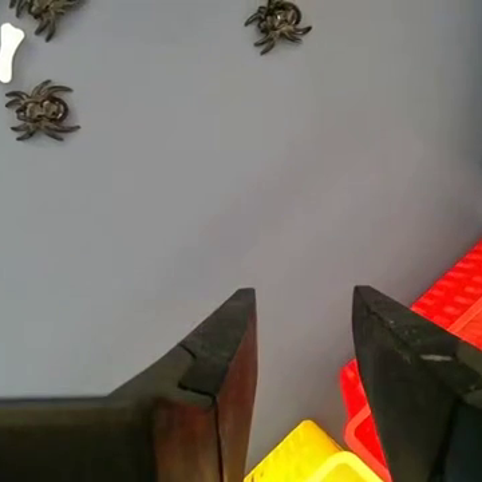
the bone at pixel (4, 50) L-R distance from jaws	left: 12.6 centimetres
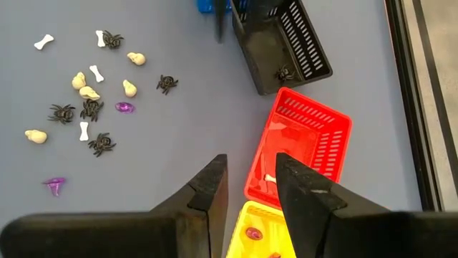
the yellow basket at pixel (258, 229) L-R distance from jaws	right: 3.1 centimetres
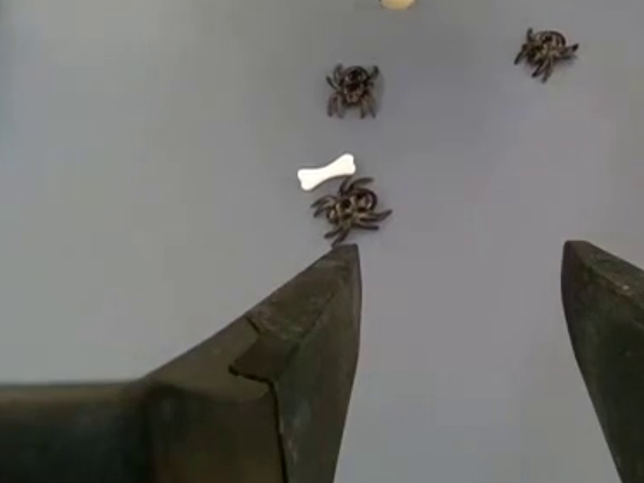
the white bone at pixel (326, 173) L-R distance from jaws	left: 4.6 centimetres
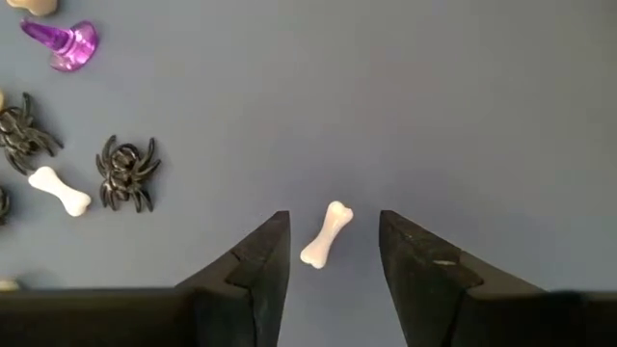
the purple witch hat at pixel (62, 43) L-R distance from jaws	left: 10.8 centimetres
